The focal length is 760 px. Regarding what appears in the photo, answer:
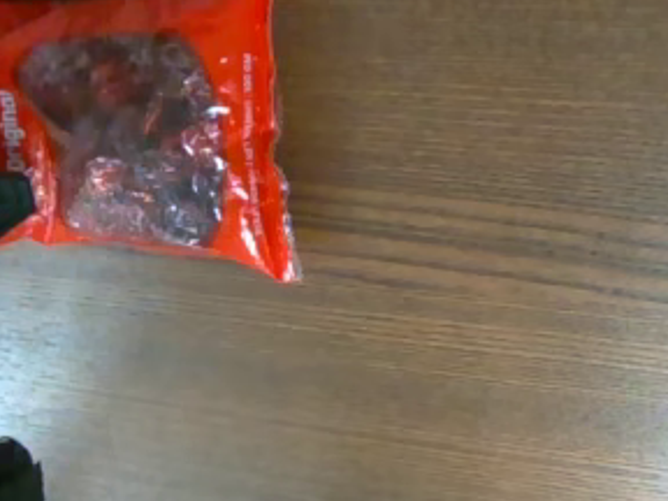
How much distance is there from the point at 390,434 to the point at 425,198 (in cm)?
10.1

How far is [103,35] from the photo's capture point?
0.878 feet

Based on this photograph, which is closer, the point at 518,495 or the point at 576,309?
the point at 576,309

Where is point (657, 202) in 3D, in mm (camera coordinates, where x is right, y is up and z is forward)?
(112, 16, 251)

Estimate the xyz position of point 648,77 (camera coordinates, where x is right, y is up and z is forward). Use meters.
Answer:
(0.105, 0.057, 0.240)

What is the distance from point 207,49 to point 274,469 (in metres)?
0.181

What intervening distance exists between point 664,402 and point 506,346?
61 mm

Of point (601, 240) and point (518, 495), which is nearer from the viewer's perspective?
point (601, 240)

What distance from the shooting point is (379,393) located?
30.6cm

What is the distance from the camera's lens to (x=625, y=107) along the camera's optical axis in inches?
9.64

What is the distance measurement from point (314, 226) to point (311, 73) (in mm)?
58

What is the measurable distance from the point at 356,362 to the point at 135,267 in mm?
101

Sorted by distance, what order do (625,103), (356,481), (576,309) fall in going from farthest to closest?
(356,481) → (576,309) → (625,103)

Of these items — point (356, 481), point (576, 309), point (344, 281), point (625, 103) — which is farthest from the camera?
point (356, 481)

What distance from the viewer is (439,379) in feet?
0.972

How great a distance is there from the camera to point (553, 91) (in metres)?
0.251

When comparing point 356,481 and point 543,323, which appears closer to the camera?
point 543,323

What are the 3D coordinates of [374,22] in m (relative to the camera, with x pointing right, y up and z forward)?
(0.015, 0.081, 0.263)

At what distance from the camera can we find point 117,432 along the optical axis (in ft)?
1.161

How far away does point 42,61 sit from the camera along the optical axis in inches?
10.93

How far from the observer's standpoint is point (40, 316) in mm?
347

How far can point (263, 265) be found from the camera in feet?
0.915

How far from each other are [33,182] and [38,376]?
0.108 meters
